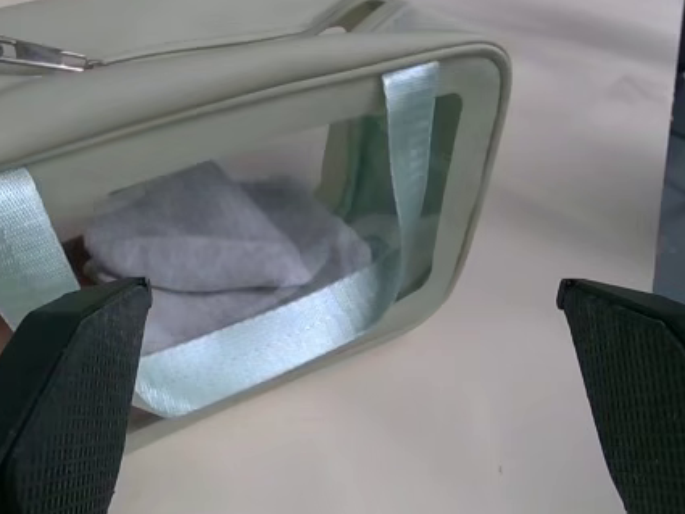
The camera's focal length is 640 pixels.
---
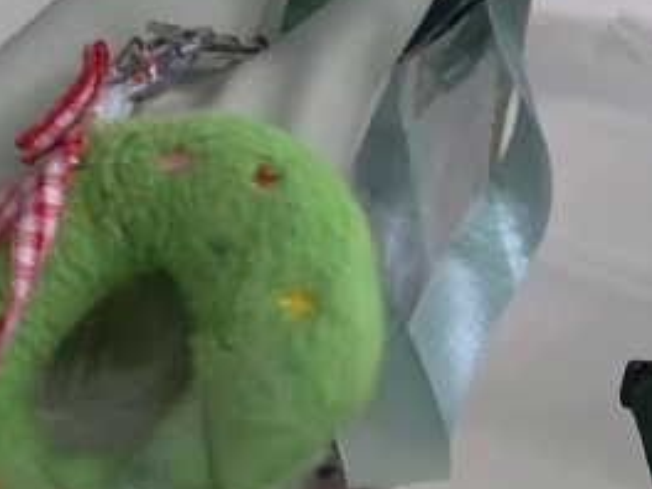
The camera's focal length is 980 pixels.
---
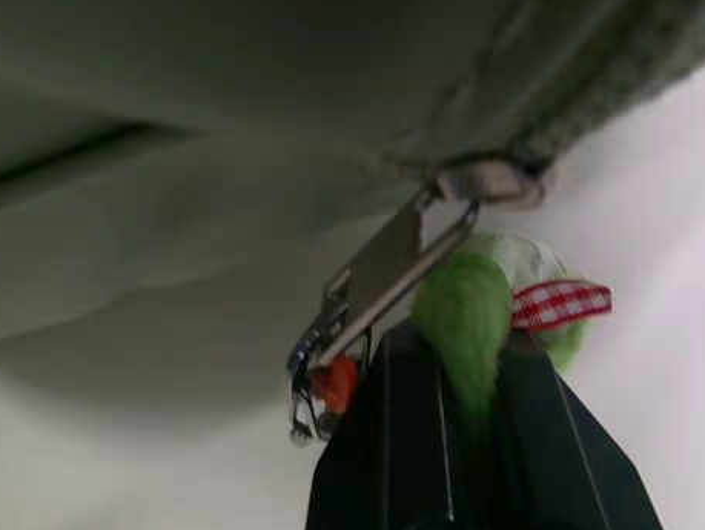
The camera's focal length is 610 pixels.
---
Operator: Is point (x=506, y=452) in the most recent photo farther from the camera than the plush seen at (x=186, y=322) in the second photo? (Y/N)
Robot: N
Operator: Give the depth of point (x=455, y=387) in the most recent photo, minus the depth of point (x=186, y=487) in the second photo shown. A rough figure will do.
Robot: -0.05 meters
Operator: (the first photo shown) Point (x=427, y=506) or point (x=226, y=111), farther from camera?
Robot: point (x=427, y=506)
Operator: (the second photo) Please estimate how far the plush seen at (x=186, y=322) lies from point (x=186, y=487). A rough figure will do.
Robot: 0.02 meters
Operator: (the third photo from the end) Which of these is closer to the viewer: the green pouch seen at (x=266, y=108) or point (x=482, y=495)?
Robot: the green pouch seen at (x=266, y=108)
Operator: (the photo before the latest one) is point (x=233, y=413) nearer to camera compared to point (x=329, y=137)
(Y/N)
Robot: Y
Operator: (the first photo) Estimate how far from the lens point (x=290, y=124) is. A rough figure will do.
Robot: 0.20 meters
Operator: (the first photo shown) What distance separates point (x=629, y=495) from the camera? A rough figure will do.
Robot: 0.08 meters
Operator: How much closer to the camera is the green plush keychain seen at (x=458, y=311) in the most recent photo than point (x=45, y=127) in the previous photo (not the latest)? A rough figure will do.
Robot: 0.07 meters
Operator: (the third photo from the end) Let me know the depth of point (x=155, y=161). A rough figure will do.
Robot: 0.18 meters
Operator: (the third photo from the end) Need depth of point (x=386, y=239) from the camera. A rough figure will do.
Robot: 0.26 meters
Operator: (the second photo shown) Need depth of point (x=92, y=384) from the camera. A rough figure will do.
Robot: 0.13 meters
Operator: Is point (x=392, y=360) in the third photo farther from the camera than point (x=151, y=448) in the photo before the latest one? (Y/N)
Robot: N
